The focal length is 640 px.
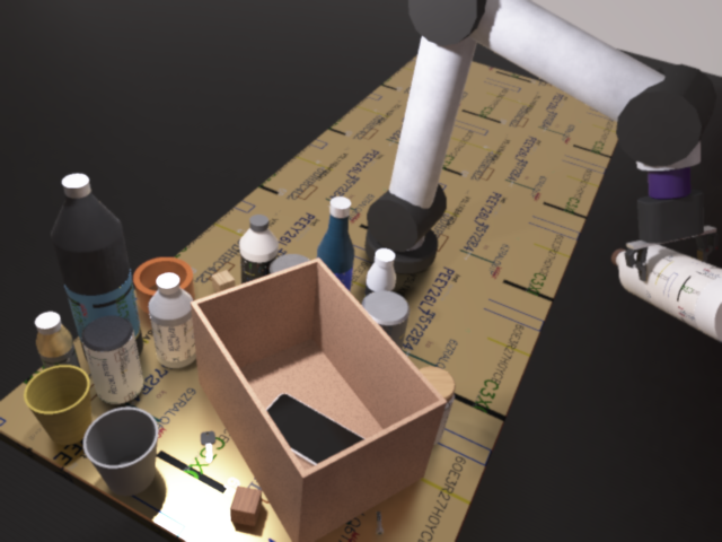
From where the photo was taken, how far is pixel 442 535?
824 millimetres

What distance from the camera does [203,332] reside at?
845 mm

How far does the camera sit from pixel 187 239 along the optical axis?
257.1cm

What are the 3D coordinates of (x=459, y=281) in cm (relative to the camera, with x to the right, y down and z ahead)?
(18.5, 2.0, 120.0)

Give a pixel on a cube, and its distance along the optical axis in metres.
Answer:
(245,506), 0.793 metres

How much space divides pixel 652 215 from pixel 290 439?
0.605 meters

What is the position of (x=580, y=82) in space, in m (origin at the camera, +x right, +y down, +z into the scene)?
(0.303, -0.259, 0.882)

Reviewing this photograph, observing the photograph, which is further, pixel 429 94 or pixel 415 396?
pixel 429 94

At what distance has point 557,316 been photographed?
2449 mm

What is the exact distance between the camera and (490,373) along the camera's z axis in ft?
3.406

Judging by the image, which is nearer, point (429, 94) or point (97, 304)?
point (97, 304)

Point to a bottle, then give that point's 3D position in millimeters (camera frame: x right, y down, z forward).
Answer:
(54, 342), at (-417, 98, 872)

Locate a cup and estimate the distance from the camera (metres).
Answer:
(123,446), 0.848 metres

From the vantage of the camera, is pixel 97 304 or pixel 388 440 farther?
pixel 97 304

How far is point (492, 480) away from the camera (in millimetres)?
1891

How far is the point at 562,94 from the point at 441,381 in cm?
129.0

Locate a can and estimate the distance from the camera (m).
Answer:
(113, 359), 0.858 m

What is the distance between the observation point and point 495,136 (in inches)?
64.47

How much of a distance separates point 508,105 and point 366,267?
0.831m

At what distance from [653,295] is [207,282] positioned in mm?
729

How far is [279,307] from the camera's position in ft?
3.138
